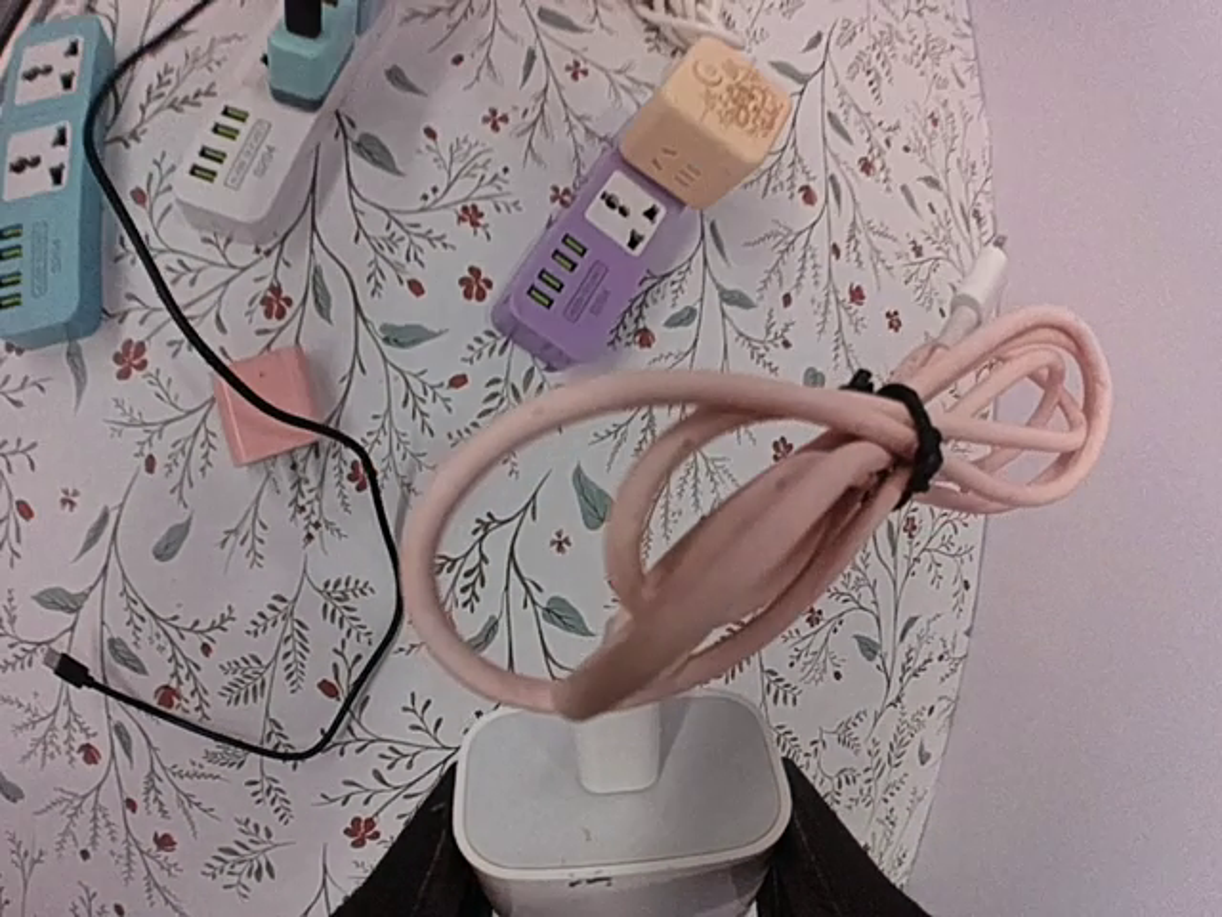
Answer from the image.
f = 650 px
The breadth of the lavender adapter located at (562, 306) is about 0.050 metres.
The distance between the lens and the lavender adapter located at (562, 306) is 0.290 metres.
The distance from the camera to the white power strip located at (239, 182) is 0.228 metres.
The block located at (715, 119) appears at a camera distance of 0.255 metres.
